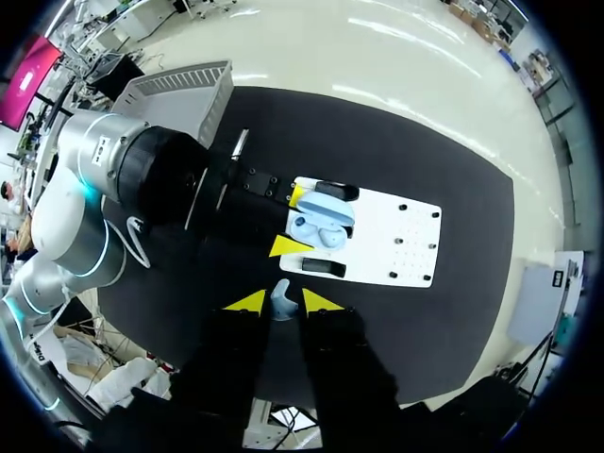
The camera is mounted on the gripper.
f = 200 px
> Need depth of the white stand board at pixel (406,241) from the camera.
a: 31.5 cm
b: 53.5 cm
a
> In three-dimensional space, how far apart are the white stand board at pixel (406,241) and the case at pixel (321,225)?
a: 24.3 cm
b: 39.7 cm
a
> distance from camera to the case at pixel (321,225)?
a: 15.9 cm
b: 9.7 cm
a
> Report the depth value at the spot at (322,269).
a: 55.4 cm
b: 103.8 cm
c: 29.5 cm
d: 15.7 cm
c
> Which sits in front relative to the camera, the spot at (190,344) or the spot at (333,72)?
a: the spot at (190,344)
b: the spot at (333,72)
a
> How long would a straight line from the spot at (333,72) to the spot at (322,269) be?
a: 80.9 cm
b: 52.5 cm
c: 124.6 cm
b
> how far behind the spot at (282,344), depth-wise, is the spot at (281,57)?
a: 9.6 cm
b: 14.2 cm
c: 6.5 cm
b
